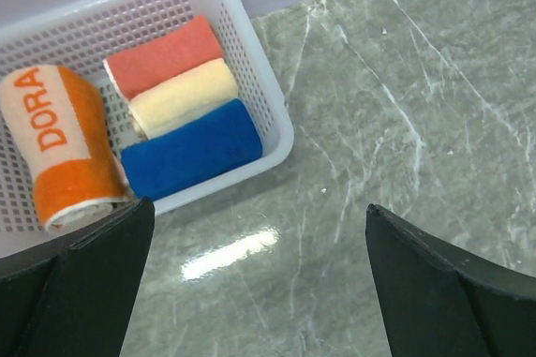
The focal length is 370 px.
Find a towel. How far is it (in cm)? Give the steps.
Pixel: (219, 141)
Edges: (129, 181), (254, 125)
Apparent size = sqrt((254 - 129)^2 + (181 - 125)^2) = 137 px
Actual size ≈ 15.3 cm
Distance = focal length * actual size / apparent size = 370 * 15.3 / 137 = 41.3 cm
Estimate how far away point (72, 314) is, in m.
0.091
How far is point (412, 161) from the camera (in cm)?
48.3
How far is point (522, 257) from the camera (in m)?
0.453
